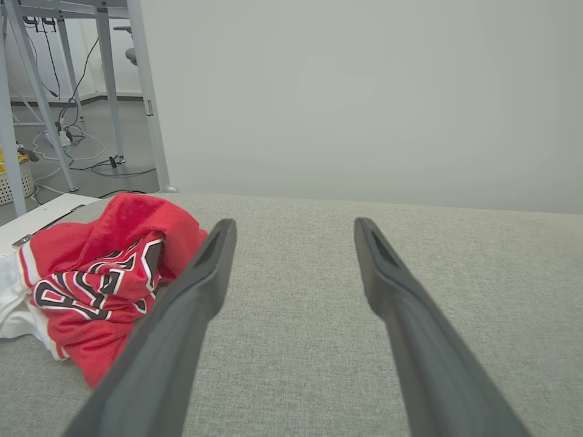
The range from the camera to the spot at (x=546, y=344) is 25.0 cm.
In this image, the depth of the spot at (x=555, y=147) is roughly 61.9 cm.
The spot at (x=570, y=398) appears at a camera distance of 21.4 cm.
